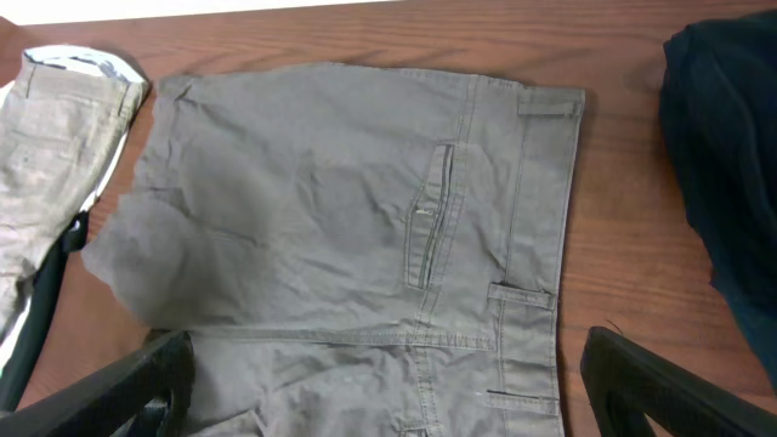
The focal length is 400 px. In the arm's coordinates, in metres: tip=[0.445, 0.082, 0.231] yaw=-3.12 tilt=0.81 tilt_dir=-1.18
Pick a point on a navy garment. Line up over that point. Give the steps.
Navy garment: pixel (719, 91)
Where the gripper would land: (493, 348)
Error right in the picture ≈ 0.159 m
Error up in the picture ≈ 0.159 m
Picture right, in the arm's axes = (cos(yaw), sin(yaw)) = (cos(-3.12), sin(-3.12)) = (-1.000, -0.022)
Picture up, in the arm's axes = (-sin(yaw), cos(yaw)) = (0.022, -1.000)
Move = error right · picture right + error up · picture up = 0.159 · (-1.000, -0.022) + 0.159 · (0.022, -1.000) = (-0.156, -0.162) m
Target = tip + move = (0.445, 0.082) + (-0.156, -0.162) = (0.289, -0.080) m
Length of the move = √((-0.156)² + (-0.162)²) = 0.225 m
Already lined up (within 0.02 m)? 0.225 ≥ 0.02, so no
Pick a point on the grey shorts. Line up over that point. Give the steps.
Grey shorts: pixel (333, 234)
Where the gripper would land: (493, 348)
Error right in the picture ≈ -0.145 m
Error up in the picture ≈ 0.104 m
Picture right, in the arm's axes = (cos(yaw), sin(yaw)) = (cos(-3.12), sin(-3.12)) = (-1.000, -0.022)
Picture up, in the arm's axes = (-sin(yaw), cos(yaw)) = (0.022, -1.000)
Move = error right · picture right + error up · picture up = -0.145 · (-1.000, -0.022) + 0.104 · (0.022, -1.000) = (0.147, -0.101) m
Target = tip + move = (0.445, 0.082) + (0.147, -0.101) = (0.592, -0.019) m
Length of the move = √(0.147² + (-0.101)²) = 0.178 m
Already lined up (within 0.02 m)? 0.178 ≥ 0.02, so no
